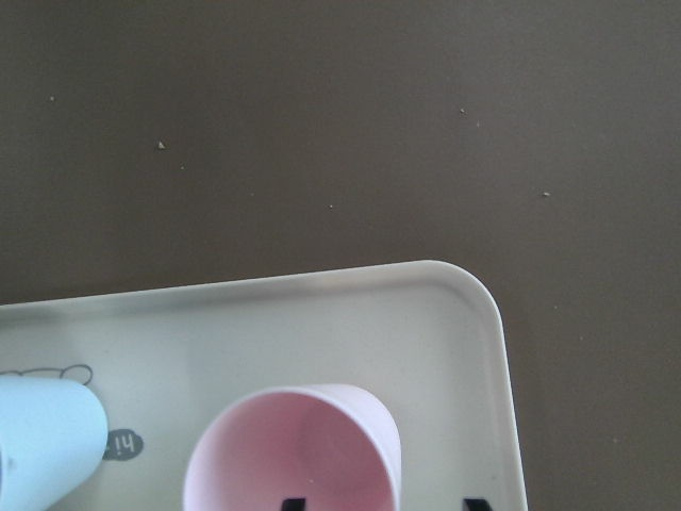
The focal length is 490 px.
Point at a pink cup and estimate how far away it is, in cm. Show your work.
Pixel: (320, 444)
Edge pixels: (196, 447), (399, 447)
Span in the image = 399 − 196 = 203 px
Physical span ≈ 10.4 cm
Depth = focal length × physical span ÷ span in the image = 490 × 10.4 ÷ 203 = 25.1 cm
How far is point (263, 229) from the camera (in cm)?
26.9
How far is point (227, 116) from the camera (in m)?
0.282
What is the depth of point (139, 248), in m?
0.277
